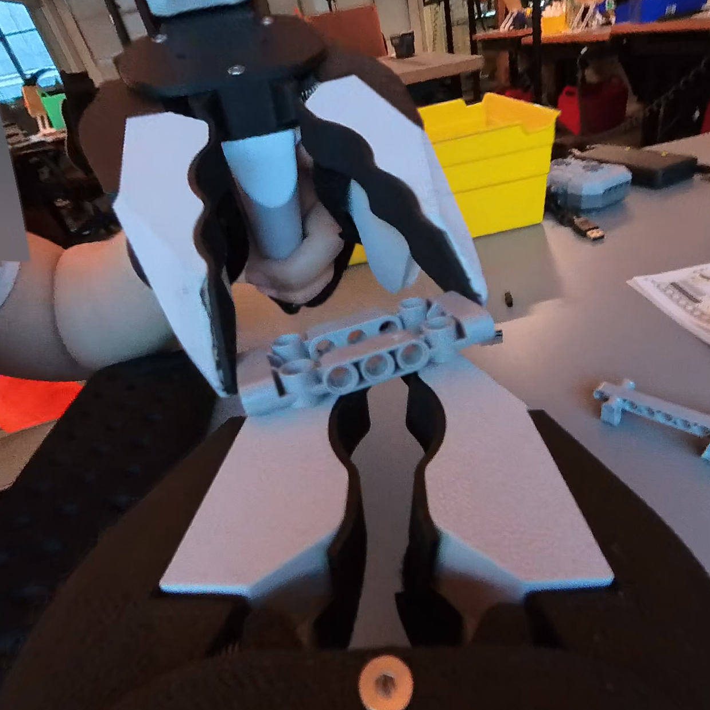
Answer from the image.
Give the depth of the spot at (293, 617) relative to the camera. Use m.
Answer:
0.070 m
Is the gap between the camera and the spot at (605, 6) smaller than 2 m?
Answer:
no
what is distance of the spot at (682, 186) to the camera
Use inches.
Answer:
18.4 in
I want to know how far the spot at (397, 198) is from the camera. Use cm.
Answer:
13.0 cm
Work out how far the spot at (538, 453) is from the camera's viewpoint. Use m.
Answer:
0.082 m
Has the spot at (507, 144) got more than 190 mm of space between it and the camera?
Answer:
yes
